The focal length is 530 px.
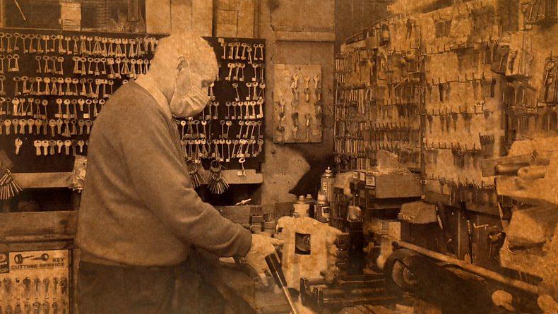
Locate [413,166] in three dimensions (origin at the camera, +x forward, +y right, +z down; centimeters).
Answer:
(295, 75, 5)

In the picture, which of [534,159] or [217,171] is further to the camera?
[217,171]

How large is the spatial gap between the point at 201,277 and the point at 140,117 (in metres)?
0.87

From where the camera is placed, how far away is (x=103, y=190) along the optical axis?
7.01ft

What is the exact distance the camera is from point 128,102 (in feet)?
6.85

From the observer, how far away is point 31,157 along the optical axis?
2694mm

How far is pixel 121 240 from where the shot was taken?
2.15 meters

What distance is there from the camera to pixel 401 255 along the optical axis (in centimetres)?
275

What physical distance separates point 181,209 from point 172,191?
0.08 metres

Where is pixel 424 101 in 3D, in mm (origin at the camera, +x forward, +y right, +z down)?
(2900, 792, -305)

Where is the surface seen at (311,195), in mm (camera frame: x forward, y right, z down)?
(2961, 180, 217)

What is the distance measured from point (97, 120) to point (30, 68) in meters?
0.77

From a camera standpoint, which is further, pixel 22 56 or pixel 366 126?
pixel 366 126

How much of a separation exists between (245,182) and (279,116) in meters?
0.41

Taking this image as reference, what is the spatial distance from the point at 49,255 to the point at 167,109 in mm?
1144

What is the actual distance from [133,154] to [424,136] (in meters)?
1.60

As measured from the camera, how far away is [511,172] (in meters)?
2.41

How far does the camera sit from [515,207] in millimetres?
2425

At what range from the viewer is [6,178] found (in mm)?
2636

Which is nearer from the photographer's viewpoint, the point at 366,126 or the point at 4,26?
the point at 4,26

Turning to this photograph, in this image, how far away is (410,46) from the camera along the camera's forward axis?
9.71 feet
